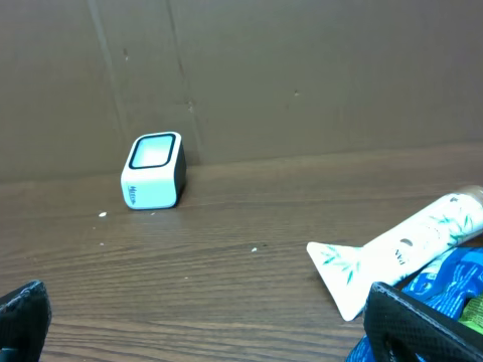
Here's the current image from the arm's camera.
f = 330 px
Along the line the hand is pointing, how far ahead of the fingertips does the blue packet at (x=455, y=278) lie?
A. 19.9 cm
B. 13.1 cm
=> B
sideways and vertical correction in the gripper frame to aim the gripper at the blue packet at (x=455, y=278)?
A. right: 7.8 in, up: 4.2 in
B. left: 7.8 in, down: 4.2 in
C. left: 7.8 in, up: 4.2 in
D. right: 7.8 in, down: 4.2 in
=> D
